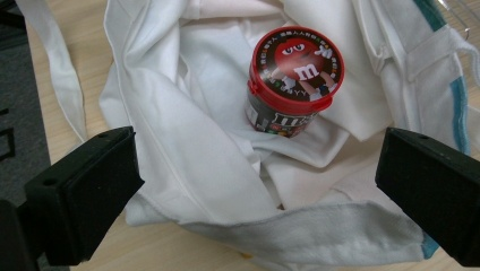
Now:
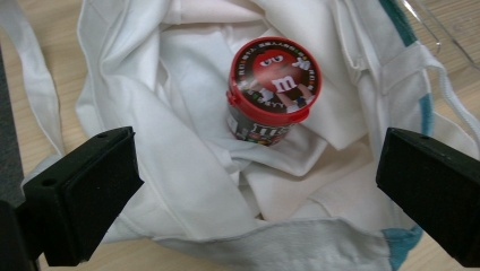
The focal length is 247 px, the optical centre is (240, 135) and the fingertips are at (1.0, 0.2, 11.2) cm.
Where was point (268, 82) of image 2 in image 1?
[290, 70]
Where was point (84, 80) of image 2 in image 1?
[106, 75]
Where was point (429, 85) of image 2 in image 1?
[461, 68]
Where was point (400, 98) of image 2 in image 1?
[428, 84]
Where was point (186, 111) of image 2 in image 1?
[205, 104]
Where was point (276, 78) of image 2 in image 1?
[298, 66]
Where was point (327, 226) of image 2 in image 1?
[356, 210]
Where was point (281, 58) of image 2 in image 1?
[302, 46]
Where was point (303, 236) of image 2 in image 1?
[331, 221]
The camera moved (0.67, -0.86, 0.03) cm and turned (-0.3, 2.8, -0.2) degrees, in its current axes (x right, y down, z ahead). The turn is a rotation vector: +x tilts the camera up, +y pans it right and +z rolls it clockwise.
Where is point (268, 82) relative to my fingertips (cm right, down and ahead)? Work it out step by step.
Same point in image 1: (290, 70)
Lens distortion: small
Corrected for the turn = (290, 70) rotated by (0.3, -2.8, 0.2) degrees = (278, 69)
Parallax in y = 69 - 82 = -13 px
Pixels from centre = 69 - 135 = -66 px
Depth = (focal length * move down - pixels from centre * move ahead) / parallax = (247 * (-0.86) - (-66) * 0.03) / (-13) = (-212.42 - (-1.98)) / (-13) = -210.44 / (-13) = 16.2 cm
Right of the camera = (x - centre x) * depth / focal length = (268 - 240) * 16.2 / 247 = 1.8 cm
Down from the camera = (y - centre y) * depth / focal length = (82 - 135) * 16.2 / 247 = -3.5 cm
From the fingertips = (right, down, depth) - fingertips = (1.8, -3.5, 16.2) - (1.0, 0.2, 11.2) = (0.8, -3.7, 5.0) cm
Between the fingers? no
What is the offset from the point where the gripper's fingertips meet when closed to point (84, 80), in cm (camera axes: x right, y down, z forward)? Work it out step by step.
Same point in image 1: (106, 75)
Lens distortion: small
Corrected for the turn = (106, 75) rotated by (0.3, -2.8, 0.2) degrees = (90, 71)
Parallax in y = 71 - 80 = -9 px, too small to triangulate
Depth ~ 25.0 cm
Right of the camera ~ -16.0 cm
Down from the camera ~ -5.7 cm
From the fingertips = (right, down, depth) - fingertips = (-16.0, -5.7, 25.0) - (1.0, 0.2, 11.2) = (-17.0, -5.9, 13.8) cm
Between the fingers? no
